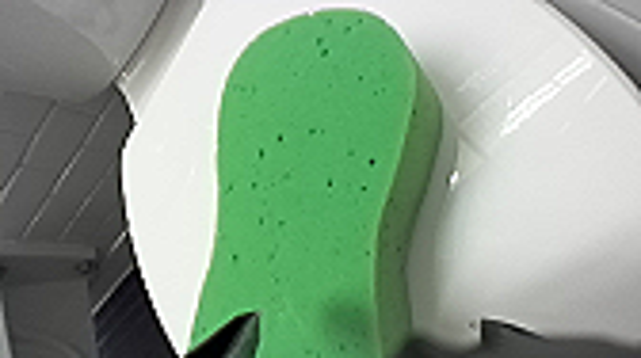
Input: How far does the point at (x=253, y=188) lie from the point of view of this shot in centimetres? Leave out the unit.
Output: 18.3
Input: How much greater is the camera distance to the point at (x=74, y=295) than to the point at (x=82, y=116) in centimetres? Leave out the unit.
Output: 27.5
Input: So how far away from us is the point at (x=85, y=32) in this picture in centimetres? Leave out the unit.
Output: 30.7
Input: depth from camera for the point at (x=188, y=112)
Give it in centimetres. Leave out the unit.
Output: 33.7
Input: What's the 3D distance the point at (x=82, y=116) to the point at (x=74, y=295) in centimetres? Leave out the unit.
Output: 56.3
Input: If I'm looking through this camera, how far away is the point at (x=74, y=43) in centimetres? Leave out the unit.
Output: 31.2
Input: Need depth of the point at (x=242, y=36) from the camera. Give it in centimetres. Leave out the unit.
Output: 31.8
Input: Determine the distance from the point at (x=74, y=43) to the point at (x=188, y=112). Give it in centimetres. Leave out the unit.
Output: 11.9
